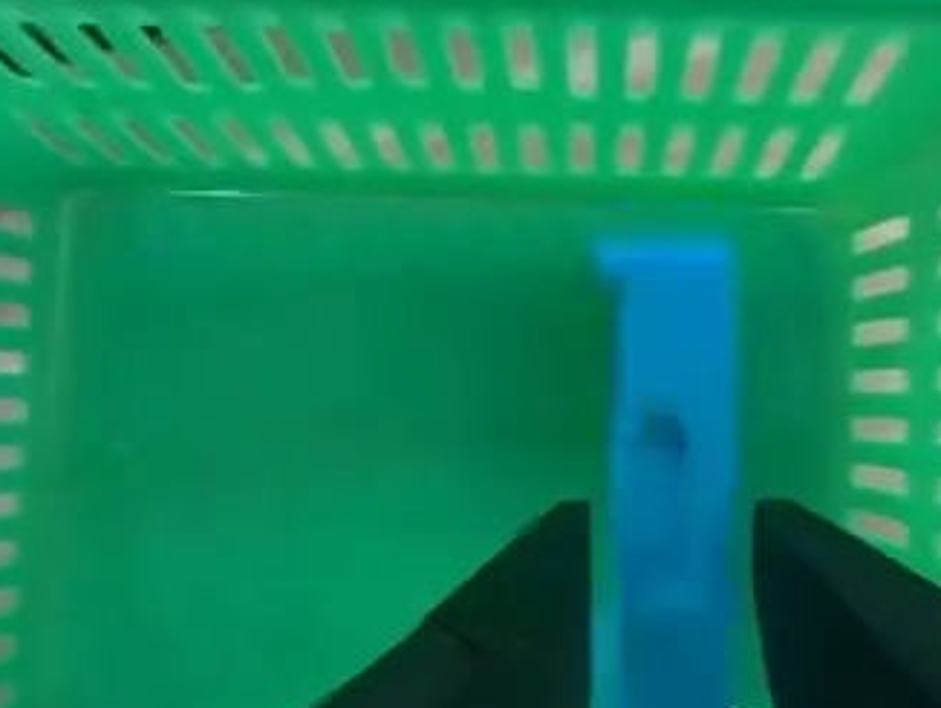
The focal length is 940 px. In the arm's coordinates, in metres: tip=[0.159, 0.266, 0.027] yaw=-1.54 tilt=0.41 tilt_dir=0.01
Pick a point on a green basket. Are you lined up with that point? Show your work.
Green basket: pixel (41, 423)
Spot straight below the gripper: (680, 532)
Offset right in the image ≈ -0.094 m
Offset up in the image ≈ 0.013 m
Image right, in the arm's axes = (cos(yaw), sin(yaw)) = (cos(-1.54), sin(-1.54)) = (0.031, -1.000)
Image up, in the arm's axes = (-sin(yaw), cos(yaw)) = (1.000, 0.031)
Move = offset right × image right + offset up × image up = -0.094 × (0.031, -1.000) + 0.013 × (1.000, 0.031) = (0.010, 0.094) m
Target = tip + move = (0.159, 0.266) + (0.010, 0.094) = (0.169, 0.360) m
Distance to move = √(0.010² + 0.094²) = 0.095 m
Lined up (within 0.02 m)? 0.095 ≥ 0.02, so no
